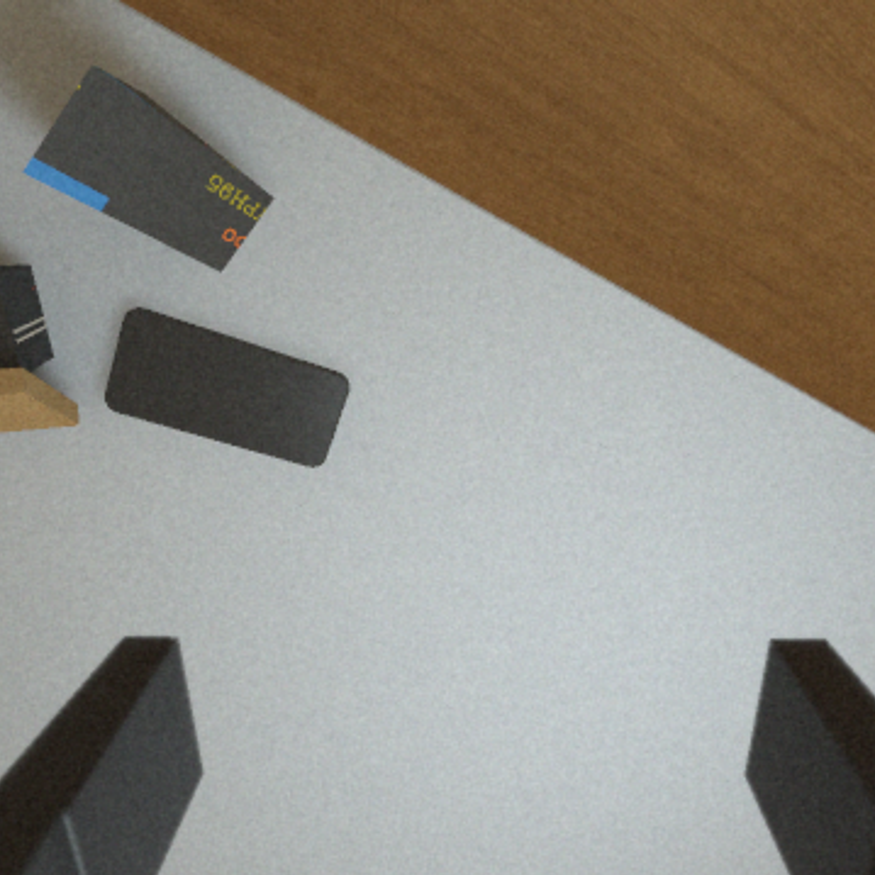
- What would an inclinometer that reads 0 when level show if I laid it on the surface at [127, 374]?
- About 1 degree
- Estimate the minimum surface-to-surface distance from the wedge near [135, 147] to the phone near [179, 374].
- About 3.7cm
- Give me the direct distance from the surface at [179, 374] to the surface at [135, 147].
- About 15.0cm
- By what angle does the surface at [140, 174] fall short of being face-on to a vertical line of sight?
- About 51 degrees
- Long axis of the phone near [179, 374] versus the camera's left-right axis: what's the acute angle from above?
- About 21 degrees
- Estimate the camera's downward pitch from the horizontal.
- About 69 degrees
